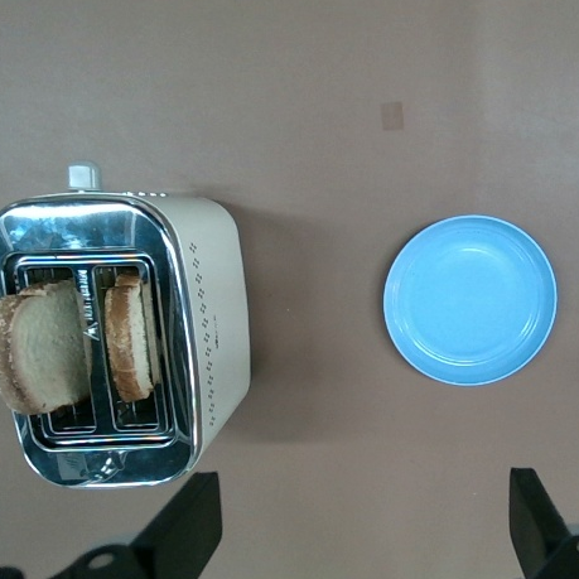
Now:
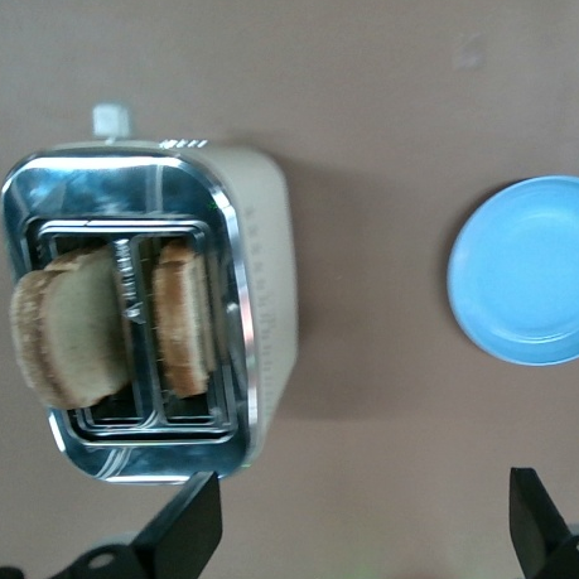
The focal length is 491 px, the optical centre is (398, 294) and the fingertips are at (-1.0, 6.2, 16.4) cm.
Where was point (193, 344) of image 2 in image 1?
[138, 355]
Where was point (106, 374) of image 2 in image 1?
[67, 385]
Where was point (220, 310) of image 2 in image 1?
[166, 330]
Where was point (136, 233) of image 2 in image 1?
[95, 264]
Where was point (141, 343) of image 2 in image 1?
[99, 358]
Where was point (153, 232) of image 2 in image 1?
[109, 263]
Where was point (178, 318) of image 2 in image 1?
[123, 330]
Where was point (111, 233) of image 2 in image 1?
[74, 265]
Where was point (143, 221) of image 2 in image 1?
[100, 254]
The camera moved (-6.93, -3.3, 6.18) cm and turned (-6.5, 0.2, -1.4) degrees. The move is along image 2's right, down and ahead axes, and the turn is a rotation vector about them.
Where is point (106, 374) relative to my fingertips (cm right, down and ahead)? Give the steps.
In image 1: (67, 385)
Lens distortion: small
Without the rotation = (67, 385) rotated by (6.5, -0.2, 1.4) degrees = (68, 320)
Parallax in y = 320 - 374 = -54 px
Pixels from centre = 320 - 294 = 26 px
Depth = (focal length × move down - pixels from centre × move ahead) / parallax = (491 × (-3.3) - 26 × 6.18) / (-54) = (-1620.3 - 160.68) / (-54) = -1780.98 / (-54) = 33.0 cm
Right of the camera ≈ -19.9 cm
Down from the camera ≈ 5.4 cm
From the fingertips = (right, down, depth) - fingertips = (-19.9, 5.4, 33.0) - (-1.0, 6.2, 16.4) = (-18.9, -0.8, 16.6) cm
If I closed now, would that point be between the fingertips? no
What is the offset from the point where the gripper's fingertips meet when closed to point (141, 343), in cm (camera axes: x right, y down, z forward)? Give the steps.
In image 1: (99, 358)
Lens distortion: small
Without the rotation = (99, 358) rotated by (6.5, -0.2, 1.4) degrees = (98, 295)
Parallax in y = 295 - 343 = -48 px
Pixels from centre = 295 - 294 = 1 px
Depth = (focal length × move down - pixels from centre × move ahead) / parallax = (491 × (-3.3) - 1 × 6.18) / (-48) = (-1620.3 - 6.18) / (-48) = -1626.48 / (-48) = 33.9 cm
Right of the camera ≈ -17.9 cm
Down from the camera ≈ 3.5 cm
From the fingertips = (right, down, depth) - fingertips = (-17.9, 3.5, 33.9) - (-1.0, 6.2, 16.4) = (-16.9, -2.7, 17.5) cm
If I closed now, would that point be between the fingertips? no
